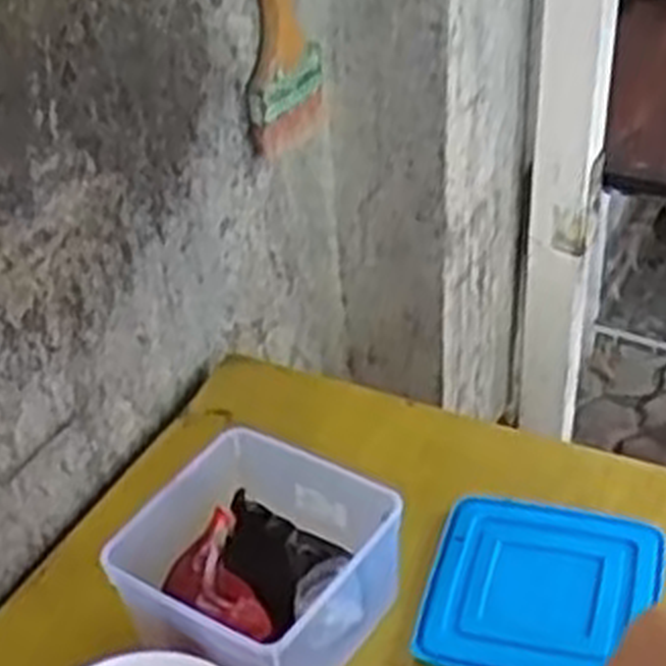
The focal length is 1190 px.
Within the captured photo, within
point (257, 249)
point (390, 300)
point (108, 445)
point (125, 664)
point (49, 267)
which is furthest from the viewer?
point (390, 300)

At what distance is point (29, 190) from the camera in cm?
73.8

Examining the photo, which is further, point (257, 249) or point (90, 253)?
point (257, 249)

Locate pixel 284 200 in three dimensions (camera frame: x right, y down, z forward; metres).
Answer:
(-0.042, -0.114, 1.039)

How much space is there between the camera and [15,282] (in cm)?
74.5

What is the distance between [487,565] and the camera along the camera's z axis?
75.5cm

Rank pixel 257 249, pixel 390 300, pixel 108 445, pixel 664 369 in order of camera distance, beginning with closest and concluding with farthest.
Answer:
pixel 108 445 < pixel 257 249 < pixel 390 300 < pixel 664 369

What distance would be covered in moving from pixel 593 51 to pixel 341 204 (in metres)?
0.27

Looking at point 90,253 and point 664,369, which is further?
point 664,369

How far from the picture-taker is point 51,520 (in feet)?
2.75

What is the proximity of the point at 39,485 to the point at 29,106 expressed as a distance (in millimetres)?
260

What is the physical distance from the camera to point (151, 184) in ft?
2.79

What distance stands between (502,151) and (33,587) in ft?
2.14

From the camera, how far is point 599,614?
720 millimetres

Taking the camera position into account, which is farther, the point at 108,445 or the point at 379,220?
the point at 379,220

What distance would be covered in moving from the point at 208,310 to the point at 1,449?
251mm

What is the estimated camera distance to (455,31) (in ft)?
3.22

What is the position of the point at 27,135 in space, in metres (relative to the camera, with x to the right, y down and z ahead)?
(-0.185, -0.119, 0.725)

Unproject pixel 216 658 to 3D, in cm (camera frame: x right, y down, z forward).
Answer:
(-6.6, 18.5, 66.4)

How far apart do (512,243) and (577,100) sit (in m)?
0.17

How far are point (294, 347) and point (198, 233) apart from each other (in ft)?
0.74

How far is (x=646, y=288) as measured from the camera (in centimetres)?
217.4

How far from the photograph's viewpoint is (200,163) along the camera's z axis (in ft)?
2.97
